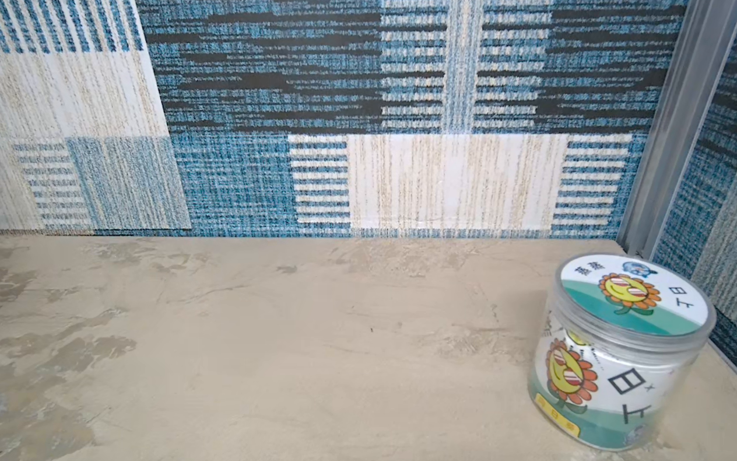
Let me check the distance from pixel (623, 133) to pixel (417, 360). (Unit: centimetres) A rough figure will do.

around 35 cm

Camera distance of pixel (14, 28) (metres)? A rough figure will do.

around 0.46 m

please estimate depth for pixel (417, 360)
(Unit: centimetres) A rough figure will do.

around 30 cm

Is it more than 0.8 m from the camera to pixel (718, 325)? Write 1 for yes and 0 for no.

0

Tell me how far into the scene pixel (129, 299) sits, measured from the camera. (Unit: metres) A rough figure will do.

around 0.38 m

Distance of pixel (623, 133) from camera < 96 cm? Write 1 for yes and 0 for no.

1

